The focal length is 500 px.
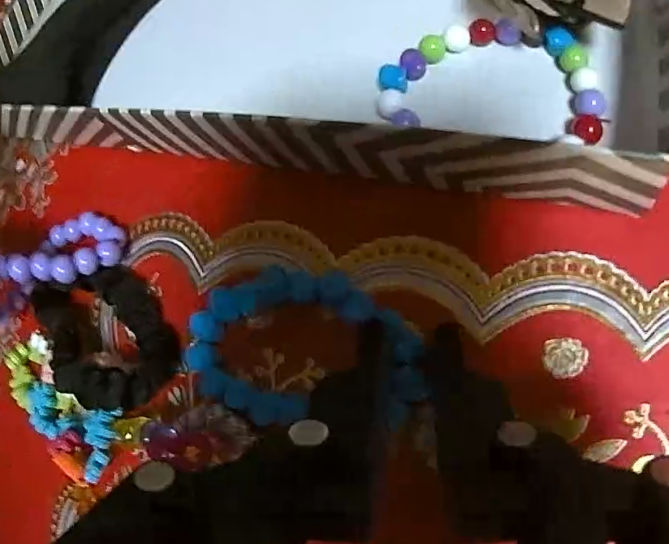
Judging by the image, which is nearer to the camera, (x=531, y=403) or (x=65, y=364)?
(x=531, y=403)

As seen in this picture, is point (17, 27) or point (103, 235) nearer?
point (103, 235)

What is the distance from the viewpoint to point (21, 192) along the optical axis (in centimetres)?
21.5

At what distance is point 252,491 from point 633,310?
10.5 cm

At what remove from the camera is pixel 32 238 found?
0.661ft

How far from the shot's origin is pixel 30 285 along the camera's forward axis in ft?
0.591

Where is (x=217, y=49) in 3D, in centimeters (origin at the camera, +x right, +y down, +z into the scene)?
(-5.2, -9.2, 19.2)

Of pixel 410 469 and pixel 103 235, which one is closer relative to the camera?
pixel 410 469

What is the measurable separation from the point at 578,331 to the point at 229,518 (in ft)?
0.321

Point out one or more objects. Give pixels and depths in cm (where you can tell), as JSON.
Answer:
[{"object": "chevron-striped tray", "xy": [342, 148], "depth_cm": 13.1}, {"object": "blue bead bracelet", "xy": [294, 344]}]

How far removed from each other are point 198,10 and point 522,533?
0.769ft

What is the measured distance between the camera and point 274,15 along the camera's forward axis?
0.614 ft

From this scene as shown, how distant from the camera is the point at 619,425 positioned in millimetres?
109

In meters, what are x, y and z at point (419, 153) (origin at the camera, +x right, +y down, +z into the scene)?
(0.021, -0.030, 0.122)

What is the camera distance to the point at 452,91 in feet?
0.488

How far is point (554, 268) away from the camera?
126 millimetres

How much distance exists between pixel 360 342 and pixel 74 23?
20.5 centimetres

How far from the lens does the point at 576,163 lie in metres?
0.101
